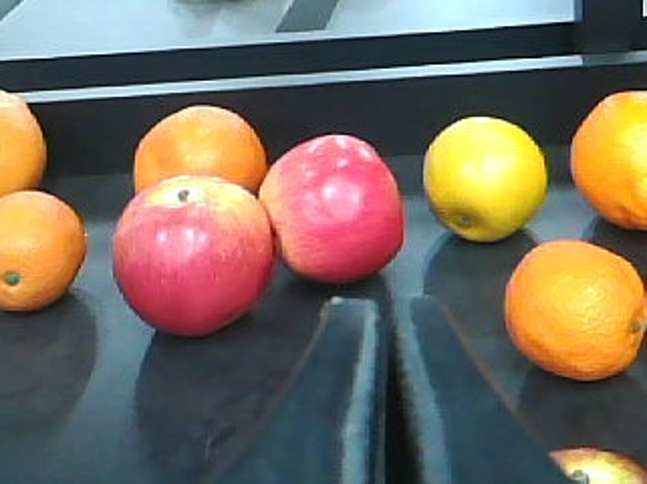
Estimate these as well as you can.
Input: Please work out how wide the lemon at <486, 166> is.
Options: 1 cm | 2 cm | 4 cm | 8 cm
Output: 8 cm
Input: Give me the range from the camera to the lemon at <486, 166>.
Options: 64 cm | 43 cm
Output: 64 cm
